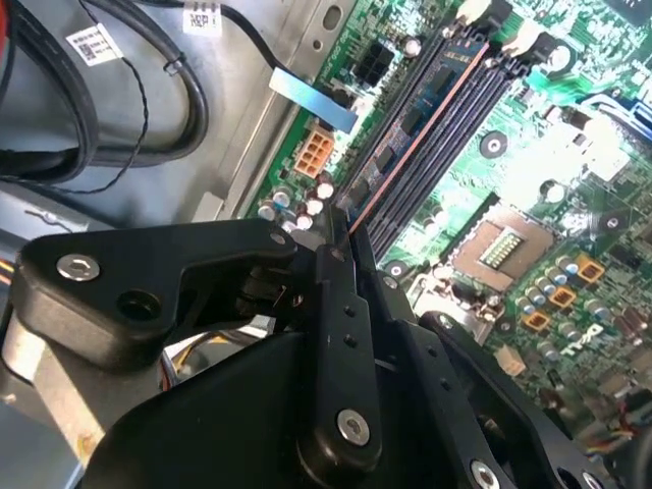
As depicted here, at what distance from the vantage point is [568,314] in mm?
220

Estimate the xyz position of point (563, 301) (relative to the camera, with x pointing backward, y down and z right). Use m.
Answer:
(-0.207, 0.030, 0.124)

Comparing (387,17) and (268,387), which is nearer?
(268,387)

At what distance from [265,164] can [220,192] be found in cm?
2.9

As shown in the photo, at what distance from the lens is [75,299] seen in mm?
62

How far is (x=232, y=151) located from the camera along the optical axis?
189 mm

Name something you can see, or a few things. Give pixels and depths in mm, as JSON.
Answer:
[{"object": "ram", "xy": [424, 101], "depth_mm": 160}]

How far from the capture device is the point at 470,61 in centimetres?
14.5

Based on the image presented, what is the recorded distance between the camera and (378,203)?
0.599ft

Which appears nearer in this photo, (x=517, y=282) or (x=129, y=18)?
(x=129, y=18)

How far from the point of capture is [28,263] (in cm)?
6.4

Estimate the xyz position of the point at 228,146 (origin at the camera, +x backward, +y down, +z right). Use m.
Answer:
(-0.188, -0.046, -0.045)

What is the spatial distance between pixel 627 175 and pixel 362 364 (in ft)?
0.569

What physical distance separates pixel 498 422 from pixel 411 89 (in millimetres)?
121

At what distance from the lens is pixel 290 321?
0.359 ft

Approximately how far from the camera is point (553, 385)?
235mm

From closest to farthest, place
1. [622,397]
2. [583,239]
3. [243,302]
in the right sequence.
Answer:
[243,302] → [583,239] → [622,397]

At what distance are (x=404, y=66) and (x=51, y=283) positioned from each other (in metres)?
0.141
